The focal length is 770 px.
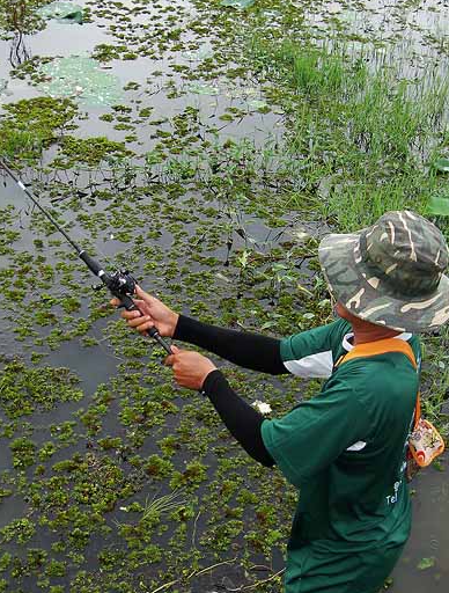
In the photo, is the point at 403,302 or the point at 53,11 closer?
the point at 403,302

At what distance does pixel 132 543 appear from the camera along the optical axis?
2915 mm

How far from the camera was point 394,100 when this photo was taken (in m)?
5.70

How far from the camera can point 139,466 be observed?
3220 mm

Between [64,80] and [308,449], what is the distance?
476cm

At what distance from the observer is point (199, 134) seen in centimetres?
538

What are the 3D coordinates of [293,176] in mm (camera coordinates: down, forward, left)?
(-784, 5126, -453)

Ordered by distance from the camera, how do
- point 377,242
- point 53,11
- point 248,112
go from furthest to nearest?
point 53,11
point 248,112
point 377,242

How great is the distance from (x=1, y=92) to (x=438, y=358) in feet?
12.1

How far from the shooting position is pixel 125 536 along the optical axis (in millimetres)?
2938

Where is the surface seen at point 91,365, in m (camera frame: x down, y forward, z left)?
(0.33, 3.68, 0.63)

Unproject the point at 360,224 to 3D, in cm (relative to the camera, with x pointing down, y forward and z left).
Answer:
(-42, 458, -80)

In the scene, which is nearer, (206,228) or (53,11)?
(206,228)

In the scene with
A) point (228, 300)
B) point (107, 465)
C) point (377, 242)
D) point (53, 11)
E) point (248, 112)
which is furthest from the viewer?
point (53, 11)

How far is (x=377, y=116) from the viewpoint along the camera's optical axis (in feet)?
18.3

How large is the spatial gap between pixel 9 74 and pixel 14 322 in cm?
273

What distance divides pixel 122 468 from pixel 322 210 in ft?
7.46

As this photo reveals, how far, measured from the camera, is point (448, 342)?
13.0 ft

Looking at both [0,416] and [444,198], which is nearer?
[0,416]

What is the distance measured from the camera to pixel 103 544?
291cm

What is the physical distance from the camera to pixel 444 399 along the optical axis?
3.67 metres

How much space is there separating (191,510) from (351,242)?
1.59m

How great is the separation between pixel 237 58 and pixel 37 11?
71.4 inches
